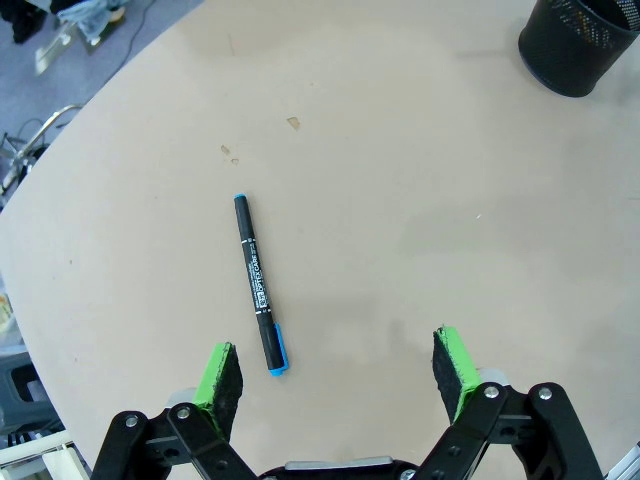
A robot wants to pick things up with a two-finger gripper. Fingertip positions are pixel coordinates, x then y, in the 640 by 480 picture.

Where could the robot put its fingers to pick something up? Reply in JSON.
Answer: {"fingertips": [[239, 289], [281, 278]]}

